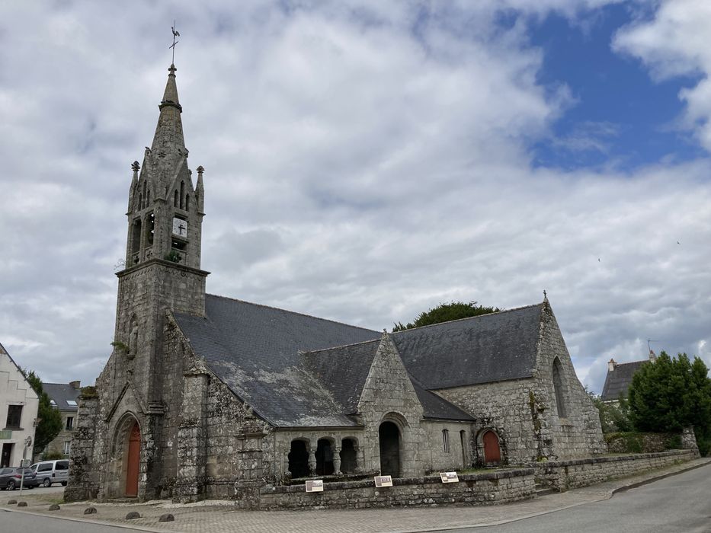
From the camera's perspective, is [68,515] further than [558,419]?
No

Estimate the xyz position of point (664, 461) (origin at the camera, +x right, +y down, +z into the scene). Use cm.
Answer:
(1497, 946, 2708)

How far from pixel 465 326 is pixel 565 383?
20.5ft

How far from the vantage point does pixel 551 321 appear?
2920 centimetres

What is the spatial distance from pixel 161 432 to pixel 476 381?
15.3 meters

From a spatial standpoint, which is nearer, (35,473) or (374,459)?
(374,459)

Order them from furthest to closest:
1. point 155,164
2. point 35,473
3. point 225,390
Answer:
1. point 35,473
2. point 155,164
3. point 225,390

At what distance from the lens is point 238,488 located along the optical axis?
16.8 metres

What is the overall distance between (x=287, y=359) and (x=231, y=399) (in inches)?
221

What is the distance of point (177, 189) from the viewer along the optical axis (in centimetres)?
2495

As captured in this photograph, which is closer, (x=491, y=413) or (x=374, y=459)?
(x=374, y=459)

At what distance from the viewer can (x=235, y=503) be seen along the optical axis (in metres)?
17.4

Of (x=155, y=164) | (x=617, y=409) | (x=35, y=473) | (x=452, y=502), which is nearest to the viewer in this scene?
(x=452, y=502)

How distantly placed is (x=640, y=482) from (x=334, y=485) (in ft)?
39.3

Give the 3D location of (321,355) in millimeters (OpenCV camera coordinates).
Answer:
(-1544, 4089, 25766)

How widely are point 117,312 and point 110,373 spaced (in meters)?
2.58

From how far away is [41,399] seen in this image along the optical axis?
40.7 meters

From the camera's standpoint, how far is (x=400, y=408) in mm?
22641

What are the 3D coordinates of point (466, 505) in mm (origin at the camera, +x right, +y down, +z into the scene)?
(2893, 6231, 14547)

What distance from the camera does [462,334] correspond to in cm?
3189

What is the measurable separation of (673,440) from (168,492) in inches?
1143

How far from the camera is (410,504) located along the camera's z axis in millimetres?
15094

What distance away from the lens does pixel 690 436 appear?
33531 millimetres
